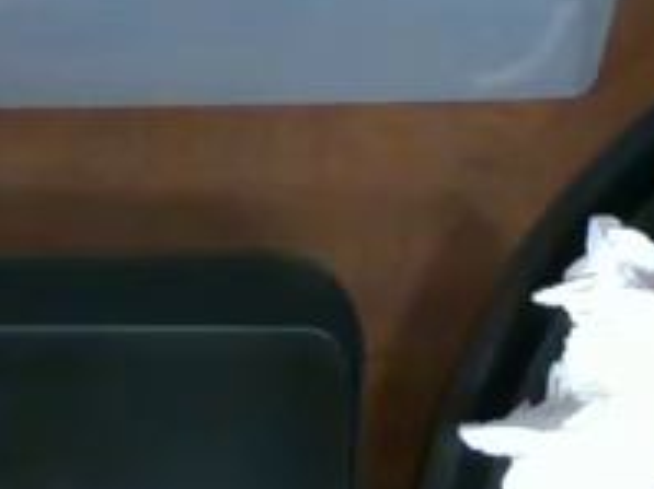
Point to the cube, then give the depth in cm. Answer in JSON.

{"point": null, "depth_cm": null}

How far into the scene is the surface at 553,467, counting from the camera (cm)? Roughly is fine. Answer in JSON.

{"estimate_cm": 26}

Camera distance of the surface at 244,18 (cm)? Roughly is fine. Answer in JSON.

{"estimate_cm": 27}

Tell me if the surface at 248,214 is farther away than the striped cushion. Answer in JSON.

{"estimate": null}

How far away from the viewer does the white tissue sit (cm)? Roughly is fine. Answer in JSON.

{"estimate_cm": 25}

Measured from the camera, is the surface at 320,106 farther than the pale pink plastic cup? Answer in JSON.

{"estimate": null}

